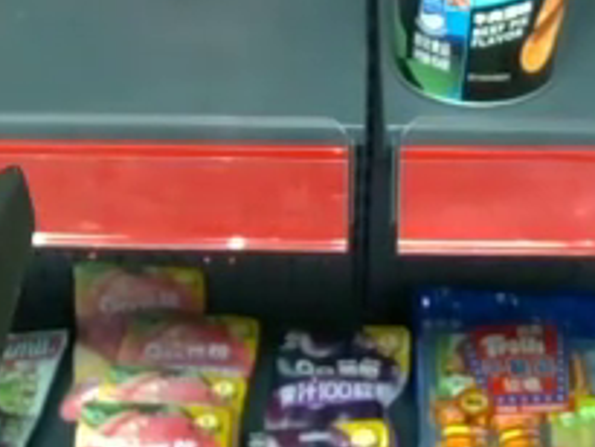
**Question:** distance camera the point at (129, 224)
I need it in centimeters.
**Answer:** ~36.3 cm

**Question:** Length of the straight line joining the point at (105, 341) and the point at (480, 163) in centimeters?
**Answer:** ~53.2 cm

**Question:** Is the point at (532, 1) farther from the camera than the point at (105, 341), or is it the other way around?
**Answer:** The point at (105, 341)

